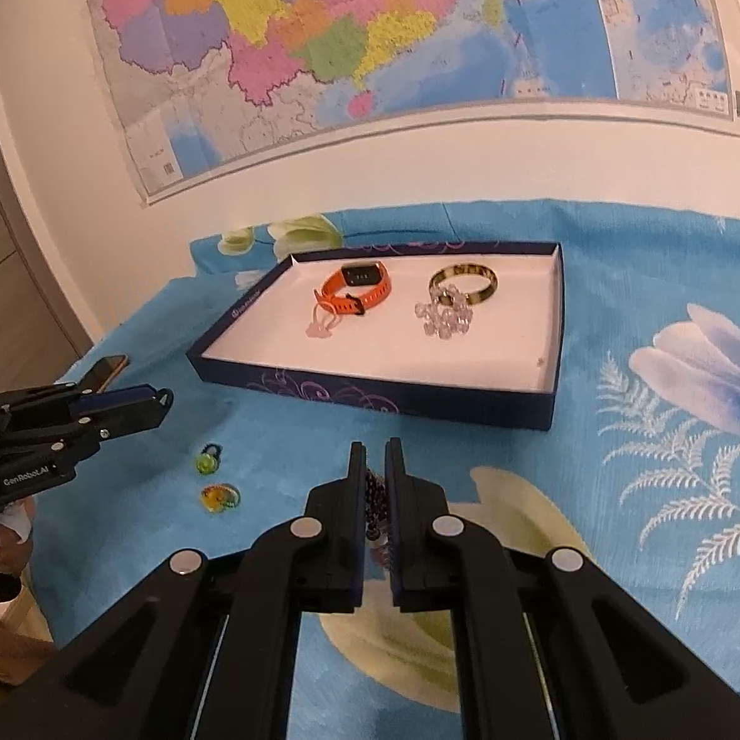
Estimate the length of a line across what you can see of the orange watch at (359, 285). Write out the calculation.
Actual span ≈ 7.0 cm
Endpoints: (325, 309), (385, 268)
Apparent span = sqrt((385 - 325)^2 + (309 - 268)^2) = 73 px
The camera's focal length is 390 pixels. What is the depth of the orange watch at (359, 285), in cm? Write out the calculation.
Distance = focal length * actual span / apparent span = 390 * 7.0 / 73 = 37.4 cm
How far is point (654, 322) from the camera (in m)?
0.235
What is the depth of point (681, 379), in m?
0.191
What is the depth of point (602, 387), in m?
0.212
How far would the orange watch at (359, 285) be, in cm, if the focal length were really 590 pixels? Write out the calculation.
Distance = focal length * actual span / apparent span = 590 * 7.0 / 73 = 56.6 cm
